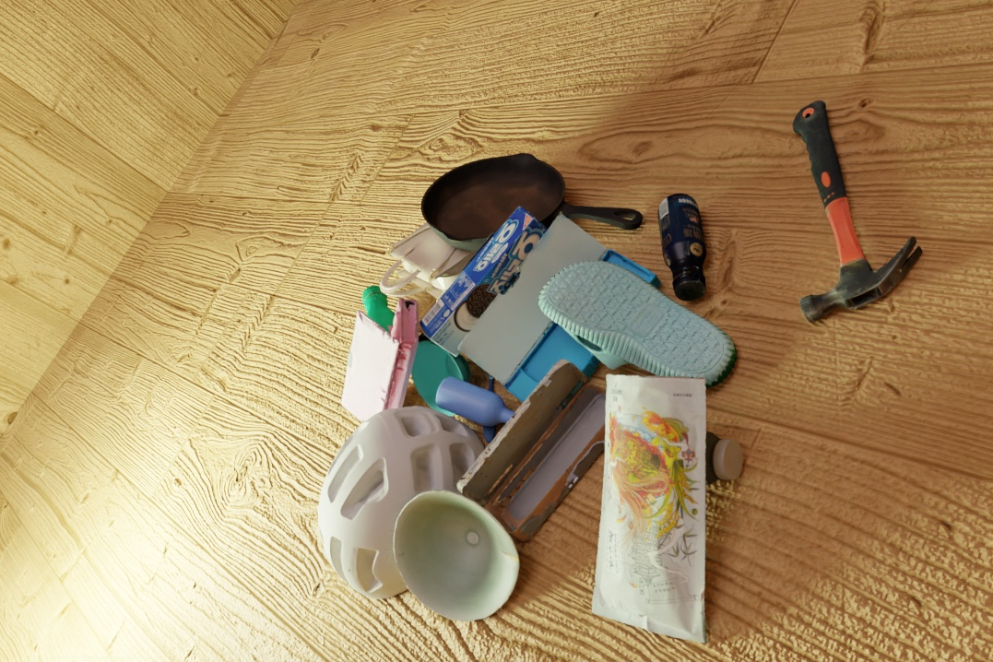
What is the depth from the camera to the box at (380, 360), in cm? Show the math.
Opposite edges: (400, 298), (377, 413)
True size parallel to the image plane: about 17.7 cm
Apparent size = sqrt((400 - 377)^2 + (413 - 298)^2) = 117 px
Focal length: about 850 px
Distance from the camera = focal length * true size / apparent size = 850 * 17.7 / 117 = 128.6 cm
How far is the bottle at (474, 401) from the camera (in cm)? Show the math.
Opposite edges: (437, 387), (511, 418)
True size parallel to the image plane: about 11.1 cm
Apparent size = sqrt((511 - 437)^2 + (418 - 387)^2) = 80 px
Distance from the camera = focal length * true size / apparent size = 850 * 11.1 / 80 = 117.9 cm
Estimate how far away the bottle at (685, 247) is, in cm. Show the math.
Opposite edges: (677, 193), (690, 301)
True size parallel to the image plane: about 14.2 cm
Apparent size = sqrt((690 - 677)^2 + (301 - 193)^2) = 109 px
Distance from the camera = focal length * true size / apparent size = 850 * 14.2 / 109 = 110.7 cm
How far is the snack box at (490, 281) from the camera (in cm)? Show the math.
Opposite edges: (534, 216), (435, 343)
True size parallel to the image plane: about 22.8 cm
Apparent size = sqrt((534 - 435)^2 + (343 - 216)^2) = 161 px
Distance from the camera = focal length * true size / apparent size = 850 * 22.8 / 161 = 120.4 cm
